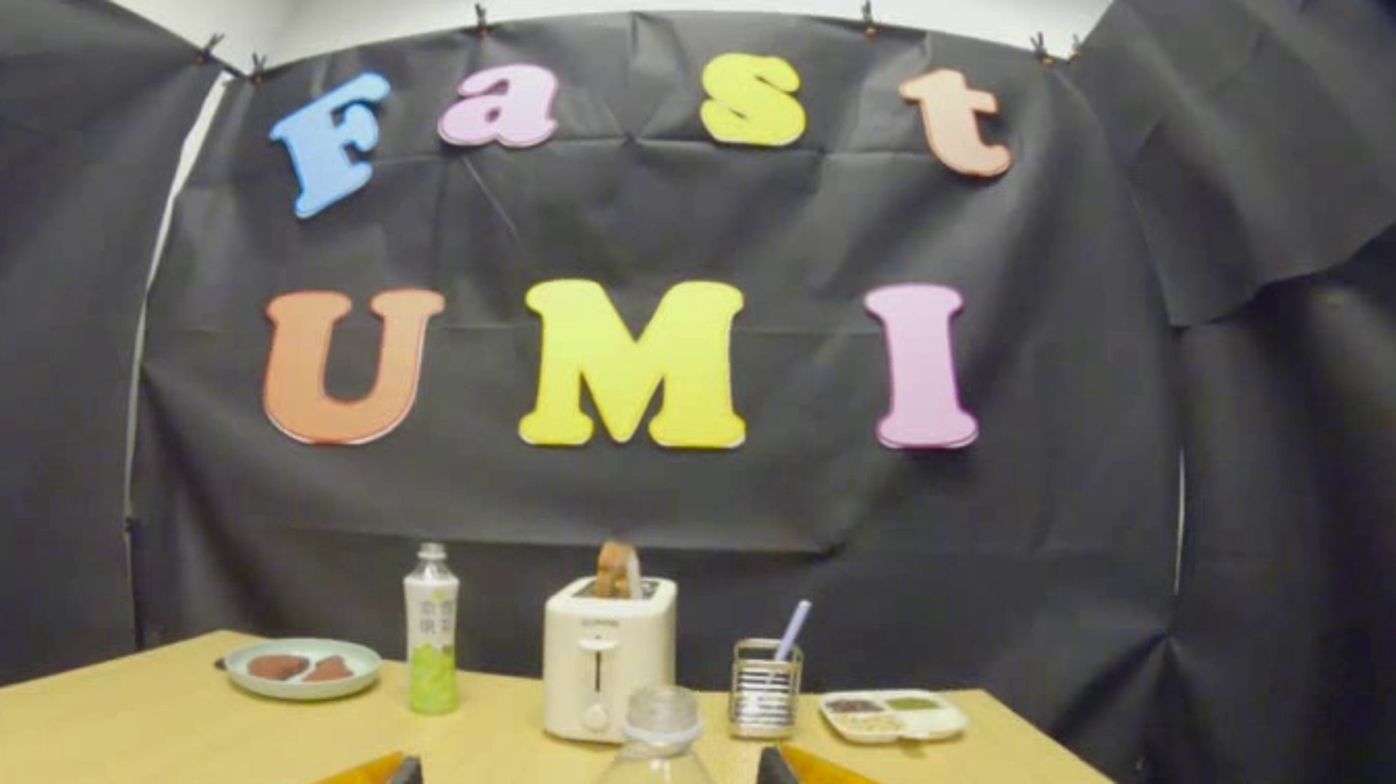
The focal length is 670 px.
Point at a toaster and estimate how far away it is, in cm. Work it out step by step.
Pixel: (604, 631)
Edge pixels: (544, 659), (673, 662)
Span in pixels = √((673 − 544)² + (662 − 659)²) = 129 px
True span ≈ 12.7 cm
Distance from the camera = focal length × true span ÷ span in pixels = 670 × 12.7 ÷ 129 = 66.0 cm
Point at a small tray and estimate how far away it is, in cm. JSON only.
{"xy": [899, 714], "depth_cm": 63.0}
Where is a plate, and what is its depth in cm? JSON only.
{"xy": [318, 652], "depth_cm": 83.1}
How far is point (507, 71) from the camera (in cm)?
100.0
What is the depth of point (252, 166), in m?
1.052
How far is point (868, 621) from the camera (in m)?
0.872
